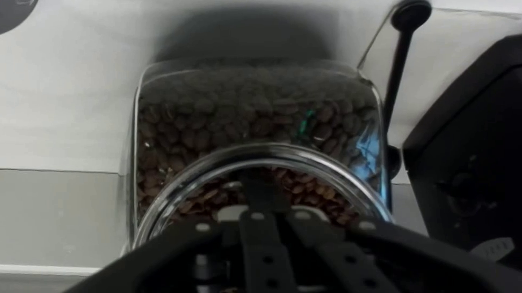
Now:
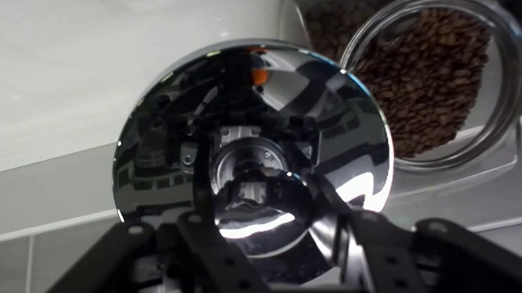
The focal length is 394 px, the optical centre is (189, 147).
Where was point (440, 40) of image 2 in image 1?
[317, 190]
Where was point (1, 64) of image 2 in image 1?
out of view
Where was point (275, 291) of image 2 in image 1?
on the gripper
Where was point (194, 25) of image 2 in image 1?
[29, 60]
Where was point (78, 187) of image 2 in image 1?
out of view
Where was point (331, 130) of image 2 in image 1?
out of view
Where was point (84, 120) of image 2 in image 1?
out of view
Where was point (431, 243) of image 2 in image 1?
on the gripper
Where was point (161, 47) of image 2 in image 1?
out of view
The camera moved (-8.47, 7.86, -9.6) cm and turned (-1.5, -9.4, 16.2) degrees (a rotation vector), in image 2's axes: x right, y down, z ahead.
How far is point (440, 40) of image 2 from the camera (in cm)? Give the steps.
Match in image 1: (317, 190)
Lens distortion: small
Without the rotation = (317, 190) rotated by (1.5, 9.4, -16.2) degrees = (398, 133)
Disparity in y = 133 - 40 = 93 px
Pixels from centre = 133 - 147 = -14 px
Depth = (focal length * move down - pixels from centre * move ahead) / disparity = (394 * 7.86 - (-14) * (-9.6)) / 93 = (3096.84 - 134.4) / 93 = 2962.44 / 93 = 31.9 cm
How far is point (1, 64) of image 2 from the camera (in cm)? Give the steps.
Match in image 1: out of view, so can't triangulate
Depth by eye ~ 39.8 cm
